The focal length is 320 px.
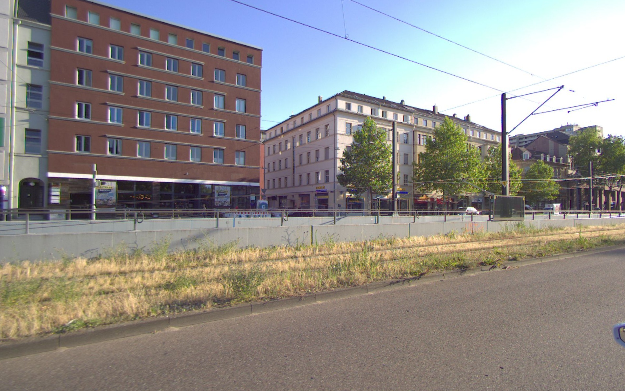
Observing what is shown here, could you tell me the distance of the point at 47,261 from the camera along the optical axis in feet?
22.7

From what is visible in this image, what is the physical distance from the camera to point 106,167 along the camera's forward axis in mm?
32338

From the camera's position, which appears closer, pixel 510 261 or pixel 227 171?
pixel 510 261

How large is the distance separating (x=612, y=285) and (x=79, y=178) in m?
37.8

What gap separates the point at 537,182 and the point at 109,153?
71359mm

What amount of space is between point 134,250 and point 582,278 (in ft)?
31.4

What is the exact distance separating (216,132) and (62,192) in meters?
15.8

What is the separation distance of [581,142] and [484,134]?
32.4 metres

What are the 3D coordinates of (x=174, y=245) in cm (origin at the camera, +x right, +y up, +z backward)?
(-354, -124, -829)

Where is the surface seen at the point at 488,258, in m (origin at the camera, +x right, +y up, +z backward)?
(4.07, -1.40, -7.42)

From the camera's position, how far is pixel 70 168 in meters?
30.9

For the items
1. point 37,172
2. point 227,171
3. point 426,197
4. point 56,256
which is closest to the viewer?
point 56,256

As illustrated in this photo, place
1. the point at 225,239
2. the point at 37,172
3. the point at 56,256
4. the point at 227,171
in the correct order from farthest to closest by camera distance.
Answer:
the point at 227,171 → the point at 37,172 → the point at 225,239 → the point at 56,256

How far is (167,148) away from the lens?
4064 centimetres

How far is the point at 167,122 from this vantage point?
35.5 m

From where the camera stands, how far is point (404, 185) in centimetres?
5434

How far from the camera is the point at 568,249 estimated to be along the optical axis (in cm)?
956

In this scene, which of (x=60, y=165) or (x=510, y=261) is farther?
(x=60, y=165)

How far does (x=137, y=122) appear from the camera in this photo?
34.0m

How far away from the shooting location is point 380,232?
11.6 metres

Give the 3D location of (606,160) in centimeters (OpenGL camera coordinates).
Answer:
(6861, 787, -7472)

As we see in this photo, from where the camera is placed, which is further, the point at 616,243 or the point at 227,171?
the point at 227,171

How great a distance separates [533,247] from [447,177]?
3824 cm
